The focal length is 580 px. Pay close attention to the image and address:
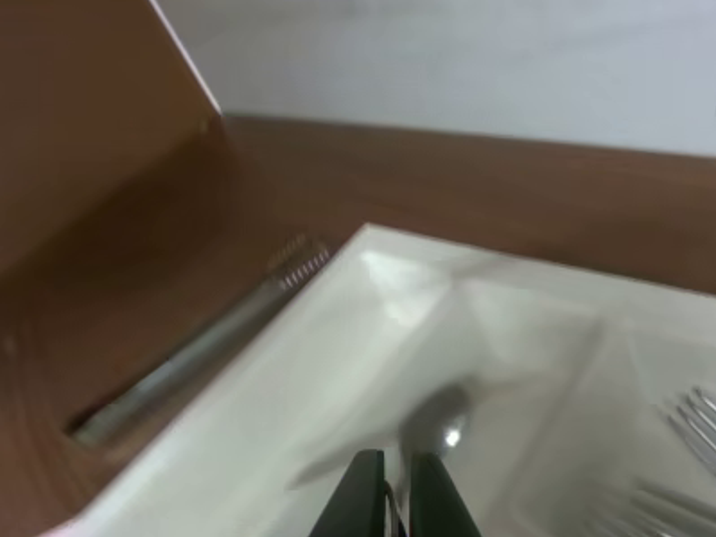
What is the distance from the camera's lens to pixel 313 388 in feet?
1.116

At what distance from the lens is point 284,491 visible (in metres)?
0.308

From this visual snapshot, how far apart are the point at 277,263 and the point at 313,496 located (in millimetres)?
263

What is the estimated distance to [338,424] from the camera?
1.073ft

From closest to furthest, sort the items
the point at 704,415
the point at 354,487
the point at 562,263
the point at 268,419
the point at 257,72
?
the point at 354,487 < the point at 704,415 < the point at 268,419 < the point at 562,263 < the point at 257,72

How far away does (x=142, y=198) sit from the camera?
75.0cm

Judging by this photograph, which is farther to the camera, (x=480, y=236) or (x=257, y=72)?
(x=257, y=72)

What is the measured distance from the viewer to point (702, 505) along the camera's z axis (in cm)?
21.4

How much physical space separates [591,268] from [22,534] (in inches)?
15.29

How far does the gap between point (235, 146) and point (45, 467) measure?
1.469ft

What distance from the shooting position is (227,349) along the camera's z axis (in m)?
0.431

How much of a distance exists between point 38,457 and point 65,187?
0.465 metres

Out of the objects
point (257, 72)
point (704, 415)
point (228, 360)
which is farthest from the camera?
point (257, 72)

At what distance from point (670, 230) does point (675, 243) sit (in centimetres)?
1.1

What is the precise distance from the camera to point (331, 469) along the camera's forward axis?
0.855 feet

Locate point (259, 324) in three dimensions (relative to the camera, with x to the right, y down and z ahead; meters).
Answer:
(-0.072, 0.041, 0.437)

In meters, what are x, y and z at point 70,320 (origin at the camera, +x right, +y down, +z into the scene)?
(-0.275, 0.050, 0.575)

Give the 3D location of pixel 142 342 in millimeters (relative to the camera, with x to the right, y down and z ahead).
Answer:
(-176, 61, 490)

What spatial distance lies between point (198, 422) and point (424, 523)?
26.4 centimetres

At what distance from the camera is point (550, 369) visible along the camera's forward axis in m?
0.285

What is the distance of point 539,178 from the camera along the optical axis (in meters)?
0.424

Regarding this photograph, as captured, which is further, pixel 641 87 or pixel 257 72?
pixel 257 72
